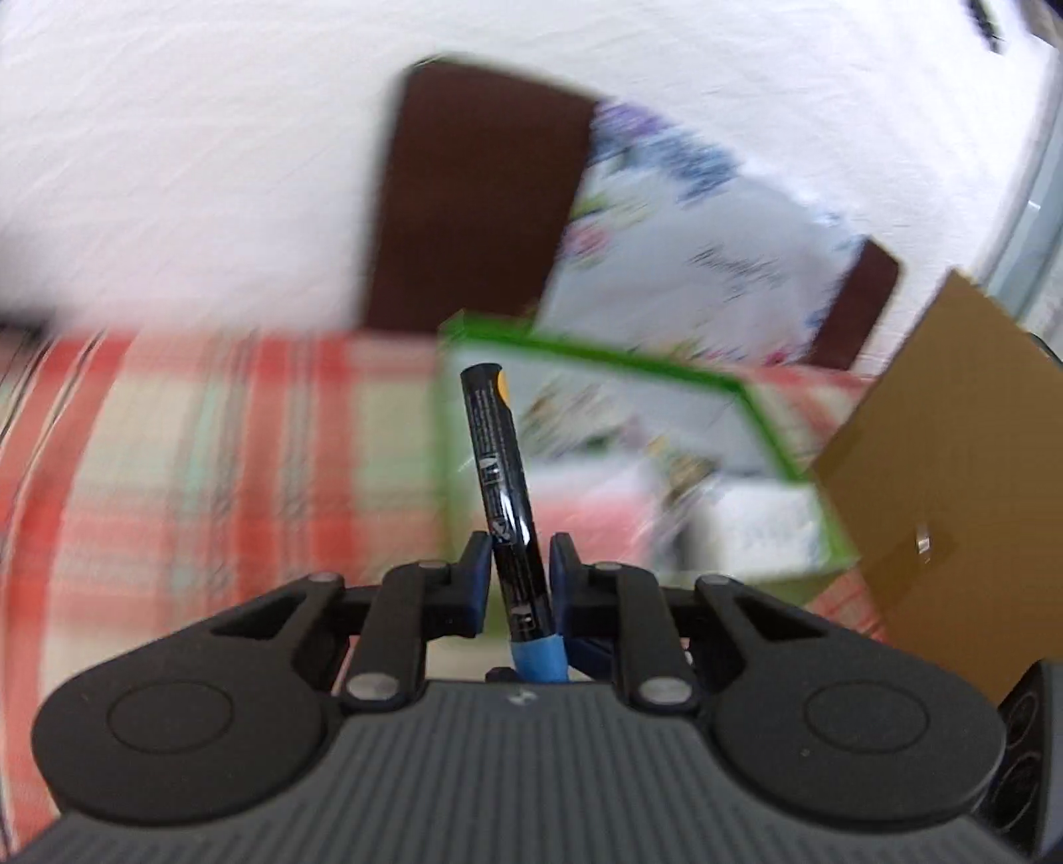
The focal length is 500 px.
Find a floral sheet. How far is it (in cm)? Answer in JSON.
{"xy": [691, 240], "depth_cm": 47.0}
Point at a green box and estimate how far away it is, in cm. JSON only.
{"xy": [602, 373], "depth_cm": 39.2}
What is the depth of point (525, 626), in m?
0.137
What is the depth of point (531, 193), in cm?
38.7
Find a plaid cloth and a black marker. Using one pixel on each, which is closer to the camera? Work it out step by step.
Plaid cloth: pixel (200, 452), depth ≈ 27.2 cm
Black marker: pixel (500, 479), depth ≈ 14.7 cm
Comparison: 14.7 < 27.2
Answer: black marker
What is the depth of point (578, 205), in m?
0.405
